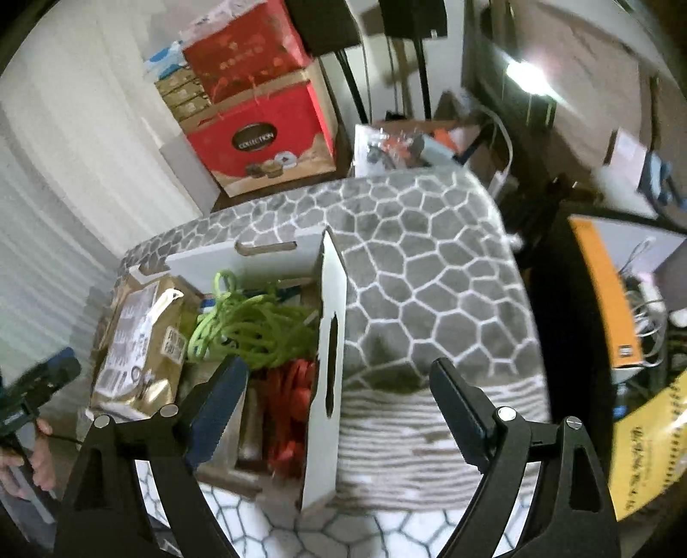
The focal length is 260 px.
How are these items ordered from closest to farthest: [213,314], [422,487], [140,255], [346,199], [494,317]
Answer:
[422,487] → [494,317] → [213,314] → [346,199] → [140,255]

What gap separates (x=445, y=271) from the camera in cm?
21.1

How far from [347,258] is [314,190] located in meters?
0.118

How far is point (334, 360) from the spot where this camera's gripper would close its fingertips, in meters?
0.037

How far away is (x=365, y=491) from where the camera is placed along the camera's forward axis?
0.452ft

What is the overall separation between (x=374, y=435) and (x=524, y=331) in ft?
0.450

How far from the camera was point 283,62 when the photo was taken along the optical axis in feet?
1.458

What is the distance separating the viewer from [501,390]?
0.150 meters

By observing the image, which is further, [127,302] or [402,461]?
[127,302]

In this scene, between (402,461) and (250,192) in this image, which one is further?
(250,192)

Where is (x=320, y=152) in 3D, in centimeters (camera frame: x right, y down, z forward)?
(-4.2, -32.6, 58.7)

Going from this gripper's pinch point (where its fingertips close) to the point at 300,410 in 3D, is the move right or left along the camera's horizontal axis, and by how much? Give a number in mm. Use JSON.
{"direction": "left", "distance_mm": 25}

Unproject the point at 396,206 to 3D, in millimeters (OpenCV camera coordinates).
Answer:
(62, -84, 264)

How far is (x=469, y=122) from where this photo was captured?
0.558 m

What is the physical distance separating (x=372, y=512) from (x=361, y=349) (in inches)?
4.90

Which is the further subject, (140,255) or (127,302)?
(140,255)

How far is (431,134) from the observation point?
1.893 feet

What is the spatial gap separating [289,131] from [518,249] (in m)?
0.540

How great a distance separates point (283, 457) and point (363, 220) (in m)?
0.224

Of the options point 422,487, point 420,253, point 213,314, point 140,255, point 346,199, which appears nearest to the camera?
point 422,487

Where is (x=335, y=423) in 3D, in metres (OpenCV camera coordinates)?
(-0.001, 0.091, 0.158)

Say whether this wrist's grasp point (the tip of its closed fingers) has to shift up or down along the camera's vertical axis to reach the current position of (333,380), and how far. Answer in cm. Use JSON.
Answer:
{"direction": "down", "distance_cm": 2.4}

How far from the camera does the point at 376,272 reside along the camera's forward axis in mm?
228

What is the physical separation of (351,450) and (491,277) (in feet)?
0.576

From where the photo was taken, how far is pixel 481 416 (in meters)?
0.067

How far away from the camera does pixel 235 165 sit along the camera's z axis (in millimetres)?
602

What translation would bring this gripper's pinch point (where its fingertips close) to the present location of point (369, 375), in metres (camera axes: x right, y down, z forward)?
(0.023, 0.029, 0.055)
